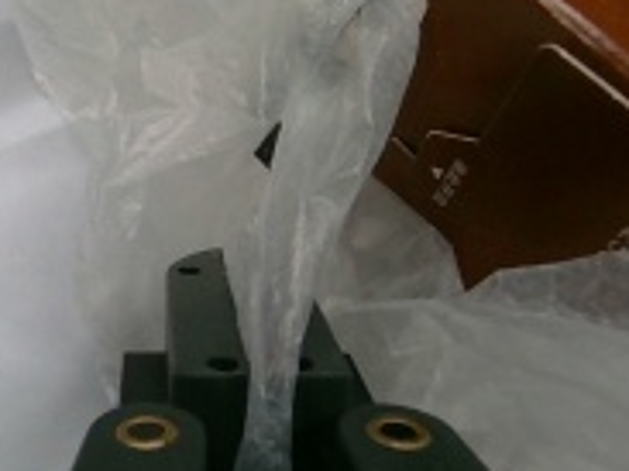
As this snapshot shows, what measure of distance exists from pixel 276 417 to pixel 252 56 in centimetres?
5.2

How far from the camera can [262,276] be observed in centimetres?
8.7

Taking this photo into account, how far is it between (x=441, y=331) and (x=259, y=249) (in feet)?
0.094

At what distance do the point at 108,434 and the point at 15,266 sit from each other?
0.197 ft

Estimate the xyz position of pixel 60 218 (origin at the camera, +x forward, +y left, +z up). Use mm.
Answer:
(117, 42, 3)

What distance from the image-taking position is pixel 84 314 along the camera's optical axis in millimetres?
100

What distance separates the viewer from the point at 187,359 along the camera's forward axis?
0.074 m

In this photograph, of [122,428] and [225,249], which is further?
[225,249]

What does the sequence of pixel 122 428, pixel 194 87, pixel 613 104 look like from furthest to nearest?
pixel 194 87
pixel 613 104
pixel 122 428

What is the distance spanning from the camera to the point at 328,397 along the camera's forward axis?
2.99 inches

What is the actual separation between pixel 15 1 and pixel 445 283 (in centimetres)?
9.3

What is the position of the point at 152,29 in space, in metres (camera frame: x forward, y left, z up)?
(0.111, 0.024, 0.031)

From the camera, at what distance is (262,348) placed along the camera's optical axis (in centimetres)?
7.9

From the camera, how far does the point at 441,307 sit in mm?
104

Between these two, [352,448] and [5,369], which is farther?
[5,369]

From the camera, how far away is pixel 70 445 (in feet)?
0.328

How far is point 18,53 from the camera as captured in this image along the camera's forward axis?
138 millimetres
